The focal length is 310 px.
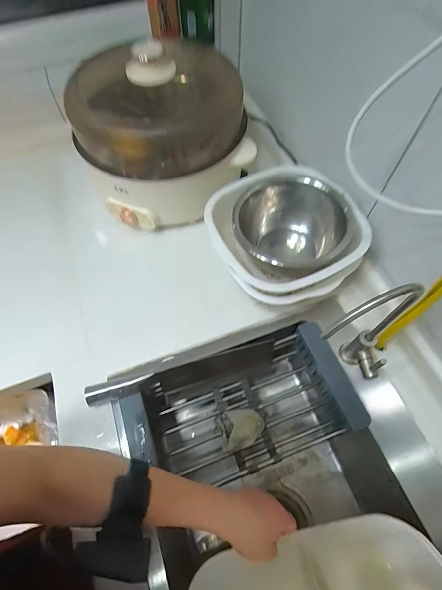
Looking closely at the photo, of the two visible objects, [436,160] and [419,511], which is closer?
[436,160]

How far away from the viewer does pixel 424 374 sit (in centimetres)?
51.8

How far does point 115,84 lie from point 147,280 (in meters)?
0.469

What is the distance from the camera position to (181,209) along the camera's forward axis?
64.5 cm

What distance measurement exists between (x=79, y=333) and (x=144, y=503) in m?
0.792

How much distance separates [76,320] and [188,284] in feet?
1.323

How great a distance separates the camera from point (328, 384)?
556mm

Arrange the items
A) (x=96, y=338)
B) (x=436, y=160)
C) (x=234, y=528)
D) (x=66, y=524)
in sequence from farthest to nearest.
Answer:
(x=96, y=338), (x=436, y=160), (x=234, y=528), (x=66, y=524)

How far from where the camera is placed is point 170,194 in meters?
0.594

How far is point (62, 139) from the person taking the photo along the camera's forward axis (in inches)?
29.86

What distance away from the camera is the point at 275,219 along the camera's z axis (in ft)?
1.959

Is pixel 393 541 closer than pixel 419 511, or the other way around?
pixel 393 541

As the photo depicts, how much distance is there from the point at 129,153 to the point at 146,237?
0.702 feet

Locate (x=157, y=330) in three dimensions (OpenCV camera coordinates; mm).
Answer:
(-213, 121, 1054)

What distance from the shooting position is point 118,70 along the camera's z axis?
0.645 m

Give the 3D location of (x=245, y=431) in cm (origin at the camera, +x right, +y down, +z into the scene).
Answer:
(4.2, 23.3, 53.6)

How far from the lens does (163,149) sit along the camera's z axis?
55.5cm

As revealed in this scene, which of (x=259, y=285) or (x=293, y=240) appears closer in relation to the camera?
(x=259, y=285)

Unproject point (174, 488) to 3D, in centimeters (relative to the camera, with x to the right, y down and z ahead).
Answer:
(-5.0, 20.8, 33.7)

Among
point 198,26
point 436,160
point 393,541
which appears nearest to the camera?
point 393,541

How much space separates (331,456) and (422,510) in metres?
0.179

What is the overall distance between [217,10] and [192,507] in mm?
990

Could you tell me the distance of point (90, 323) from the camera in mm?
1004
